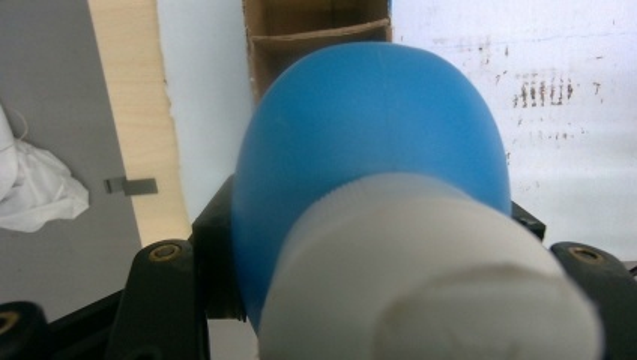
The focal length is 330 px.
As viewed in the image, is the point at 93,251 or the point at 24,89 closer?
the point at 24,89

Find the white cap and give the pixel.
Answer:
(428, 278)

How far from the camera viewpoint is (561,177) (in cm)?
42.0

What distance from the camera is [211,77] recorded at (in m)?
0.392

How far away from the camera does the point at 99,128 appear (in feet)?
3.434

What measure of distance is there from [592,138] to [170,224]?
0.567 m

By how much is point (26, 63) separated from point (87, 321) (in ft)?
4.307

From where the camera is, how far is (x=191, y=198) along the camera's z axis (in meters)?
0.435

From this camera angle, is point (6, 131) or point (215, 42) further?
point (6, 131)

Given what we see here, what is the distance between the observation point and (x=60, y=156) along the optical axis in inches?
42.25

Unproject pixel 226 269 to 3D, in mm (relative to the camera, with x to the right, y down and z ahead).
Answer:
(-27, 26, 94)

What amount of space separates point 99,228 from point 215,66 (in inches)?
40.68

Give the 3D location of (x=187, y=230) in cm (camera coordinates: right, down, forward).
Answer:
(-18.5, 7.0, 45.6)

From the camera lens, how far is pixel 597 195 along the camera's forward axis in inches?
16.83

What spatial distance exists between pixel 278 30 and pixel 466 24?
0.216 m

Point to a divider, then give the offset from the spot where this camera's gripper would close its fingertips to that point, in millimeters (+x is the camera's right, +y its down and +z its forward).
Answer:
[323, 33], offset (-6, -110, 113)

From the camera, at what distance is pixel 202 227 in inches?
3.65

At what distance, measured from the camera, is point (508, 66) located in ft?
1.264

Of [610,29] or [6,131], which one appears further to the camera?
[6,131]
